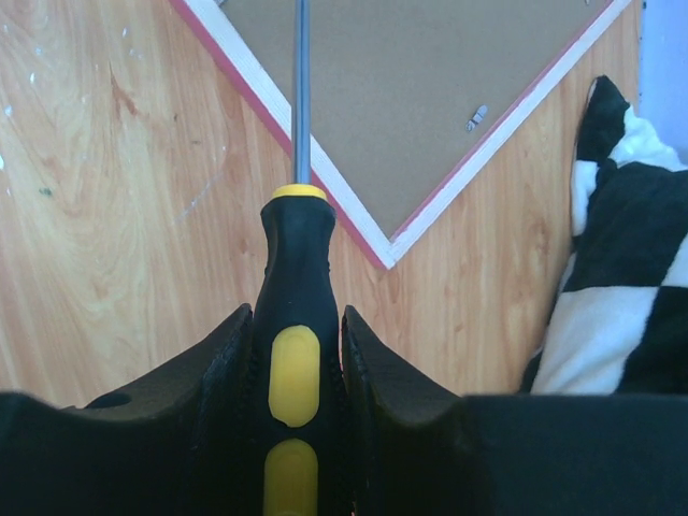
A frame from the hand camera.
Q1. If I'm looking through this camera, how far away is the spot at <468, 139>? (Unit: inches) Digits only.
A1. 14.7

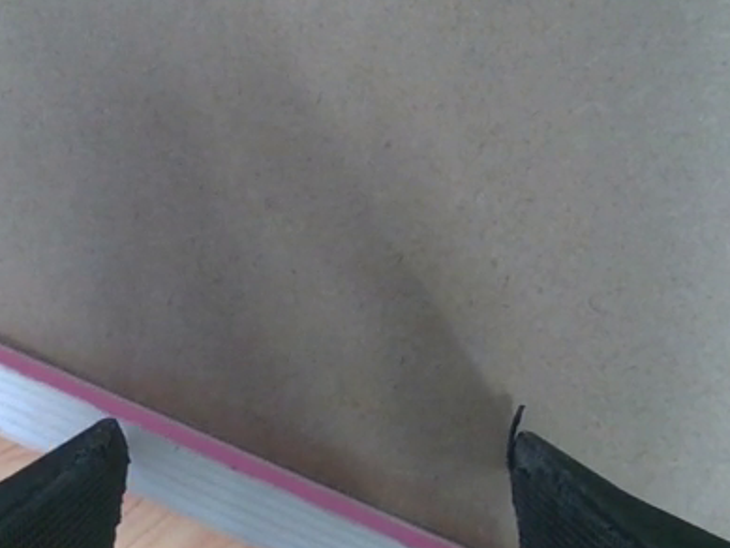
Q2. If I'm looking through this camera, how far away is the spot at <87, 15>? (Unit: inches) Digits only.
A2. 5.8

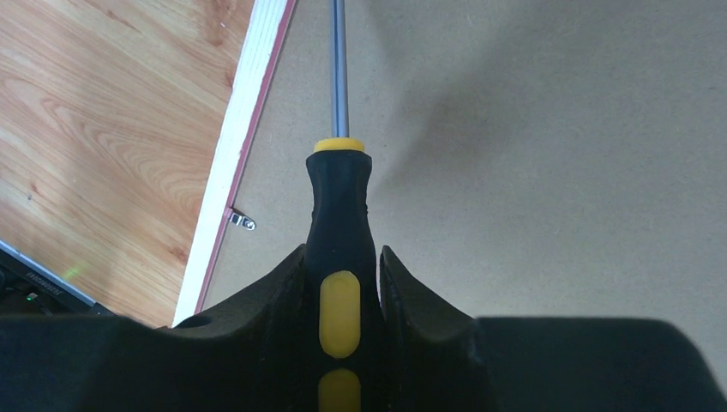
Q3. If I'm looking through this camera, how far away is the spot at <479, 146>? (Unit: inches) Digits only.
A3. 6.6

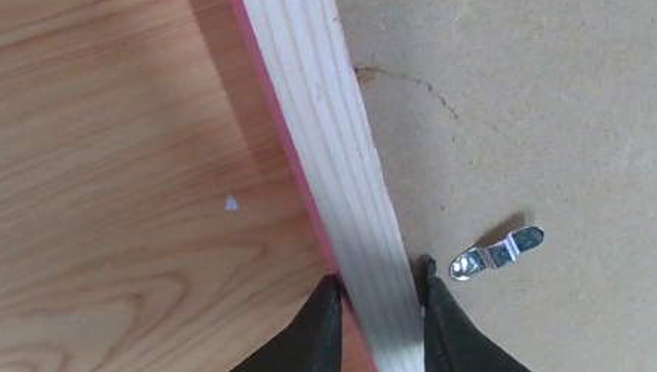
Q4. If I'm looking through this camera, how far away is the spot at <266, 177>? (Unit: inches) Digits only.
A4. 5.3

